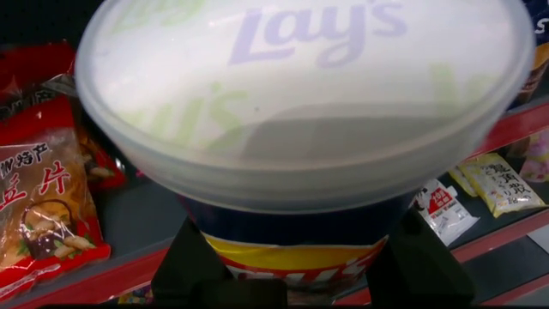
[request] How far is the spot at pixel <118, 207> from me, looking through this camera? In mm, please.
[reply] Looks like 444 millimetres.
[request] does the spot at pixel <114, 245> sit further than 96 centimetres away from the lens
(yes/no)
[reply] No.
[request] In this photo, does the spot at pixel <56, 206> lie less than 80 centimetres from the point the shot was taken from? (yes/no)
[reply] Yes.
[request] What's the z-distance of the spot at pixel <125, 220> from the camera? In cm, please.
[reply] Depth: 41.7 centimetres.
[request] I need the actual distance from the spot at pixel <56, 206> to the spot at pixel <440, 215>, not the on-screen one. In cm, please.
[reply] I'd say 80.6 centimetres.
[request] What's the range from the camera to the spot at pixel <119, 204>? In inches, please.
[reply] About 17.7 inches from the camera.
